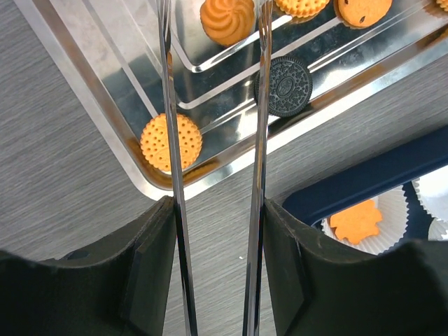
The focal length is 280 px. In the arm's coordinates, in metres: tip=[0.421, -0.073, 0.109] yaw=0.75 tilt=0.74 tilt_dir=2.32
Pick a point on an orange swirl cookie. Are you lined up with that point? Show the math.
Orange swirl cookie: at (227, 20)
Spot straight below the gripper: (219, 178)
Offset right in the image ≈ 0.006 m
Offset up in the image ≈ 0.120 m
Image right, in the arm's axes = (cos(yaw), sin(yaw)) = (cos(0.75), sin(0.75)) = (0.732, 0.682)
Image up, in the arm's axes = (-sin(yaw), cos(yaw)) = (-0.682, 0.732)
Move = offset right * image right + offset up * image up = 0.006 * (0.732, 0.682) + 0.120 * (-0.682, 0.732) = (-0.077, 0.092) m
New position = tip + move = (0.421, -0.073) + (-0.077, 0.092) = (0.344, 0.019) m
Length of the move = sqrt((-0.077)^2 + 0.092^2) = 0.120 m
Lined up (within 0.02 m)? 0.120 >= 0.02, so no
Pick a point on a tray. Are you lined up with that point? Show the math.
Tray: at (101, 42)
Spot straight below the gripper: (219, 178)
Offset right in the image ≈ -0.092 m
Offset up in the image ≈ 0.108 m
Image right, in the arm's axes = (cos(yaw), sin(yaw)) = (cos(0.75), sin(0.75)) = (0.732, 0.682)
Image up, in the arm's axes = (-sin(yaw), cos(yaw)) = (-0.682, 0.732)
Move = offset right * image right + offset up * image up = -0.092 * (0.732, 0.682) + 0.108 * (-0.682, 0.732) = (-0.141, 0.016) m
New position = tip + move = (0.421, -0.073) + (-0.141, 0.016) = (0.280, -0.057) m
Length of the move = sqrt((-0.141)^2 + 0.016^2) = 0.142 m
Lined up (within 0.02 m)? 0.142 >= 0.02, so no
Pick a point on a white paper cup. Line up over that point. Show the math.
White paper cup: at (390, 202)
Spot straight below the gripper: (219, 178)
Offset right in the image ≈ 0.141 m
Offset up in the image ≈ -0.018 m
Image right, in the arm's axes = (cos(yaw), sin(yaw)) = (cos(0.75), sin(0.75)) = (0.732, 0.682)
Image up, in the arm's axes = (-sin(yaw), cos(yaw)) = (-0.682, 0.732)
Move = offset right * image right + offset up * image up = 0.141 * (0.732, 0.682) + (-0.018) * (-0.682, 0.732) = (0.115, 0.083) m
New position = tip + move = (0.421, -0.073) + (0.115, 0.083) = (0.536, 0.010) m
Length of the move = sqrt(0.115^2 + 0.083^2) = 0.142 m
Lined up to begin with (within 0.02 m)? 0.142 >= 0.02, so no
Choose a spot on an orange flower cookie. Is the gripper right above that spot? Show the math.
Orange flower cookie: at (353, 224)
Spot straight below the gripper: (219, 178)
Offset right in the image ≈ 0.115 m
Offset up in the image ≈ -0.038 m
Image right, in the arm's axes = (cos(yaw), sin(yaw)) = (cos(0.75), sin(0.75)) = (0.732, 0.682)
Image up, in the arm's axes = (-sin(yaw), cos(yaw)) = (-0.682, 0.732)
Move = offset right * image right + offset up * image up = 0.115 * (0.732, 0.682) + (-0.038) * (-0.682, 0.732) = (0.110, 0.051) m
New position = tip + move = (0.421, -0.073) + (0.110, 0.051) = (0.531, -0.022) m
Length of the move = sqrt(0.110^2 + 0.051^2) = 0.121 m
Lined up (within 0.02 m)? 0.121 >= 0.02, so no
